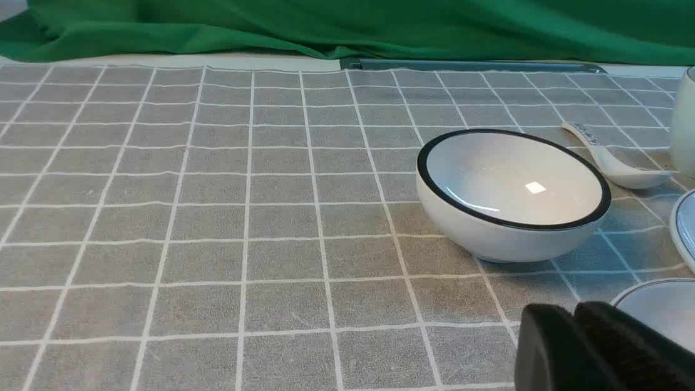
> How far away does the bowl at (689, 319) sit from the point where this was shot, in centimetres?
32.1
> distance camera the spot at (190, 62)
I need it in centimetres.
56.5
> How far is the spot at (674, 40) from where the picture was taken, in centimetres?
66.1
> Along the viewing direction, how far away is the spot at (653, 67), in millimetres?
653
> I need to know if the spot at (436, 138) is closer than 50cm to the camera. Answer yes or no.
Yes.
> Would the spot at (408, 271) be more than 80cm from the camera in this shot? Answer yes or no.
No.
